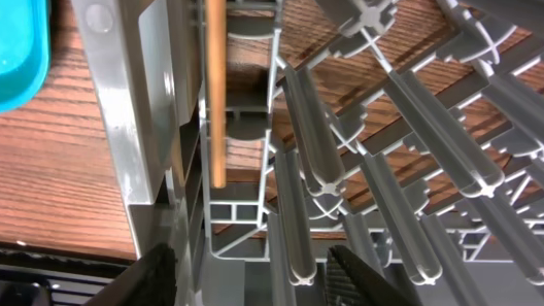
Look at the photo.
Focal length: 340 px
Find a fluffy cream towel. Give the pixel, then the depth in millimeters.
not in this picture
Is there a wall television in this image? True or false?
false
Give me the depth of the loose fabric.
can't see any loose fabric
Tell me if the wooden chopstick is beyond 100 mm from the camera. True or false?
true
